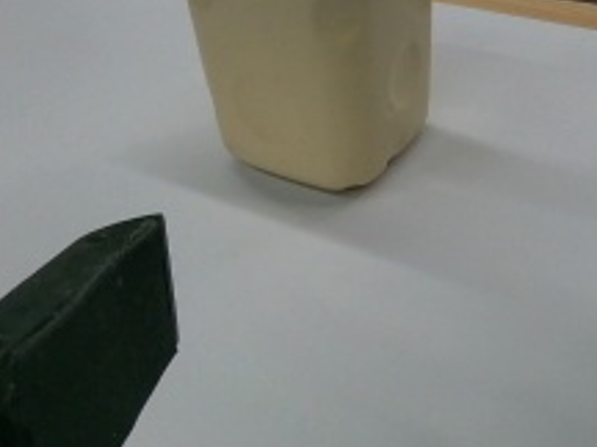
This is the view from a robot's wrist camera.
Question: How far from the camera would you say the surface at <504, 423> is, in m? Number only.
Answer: 0.17

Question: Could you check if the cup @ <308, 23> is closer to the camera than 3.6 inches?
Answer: No.

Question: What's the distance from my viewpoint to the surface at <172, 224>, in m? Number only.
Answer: 0.27

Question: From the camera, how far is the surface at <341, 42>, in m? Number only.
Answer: 0.21

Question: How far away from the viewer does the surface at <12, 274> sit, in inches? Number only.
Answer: 10

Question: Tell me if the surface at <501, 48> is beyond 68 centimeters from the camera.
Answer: No.

